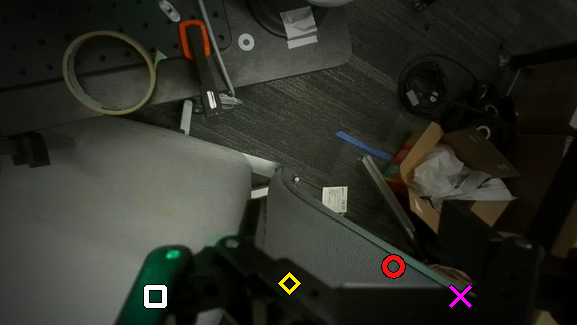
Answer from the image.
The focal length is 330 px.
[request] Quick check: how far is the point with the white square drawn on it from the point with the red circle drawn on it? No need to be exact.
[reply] about 28 centimetres
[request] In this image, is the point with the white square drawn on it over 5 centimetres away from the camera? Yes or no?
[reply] yes
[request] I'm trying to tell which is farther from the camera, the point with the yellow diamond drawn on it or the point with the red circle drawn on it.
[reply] the point with the red circle drawn on it
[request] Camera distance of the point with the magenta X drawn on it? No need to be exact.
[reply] about 9 centimetres
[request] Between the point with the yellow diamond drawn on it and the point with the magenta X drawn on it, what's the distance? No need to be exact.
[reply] about 5 centimetres
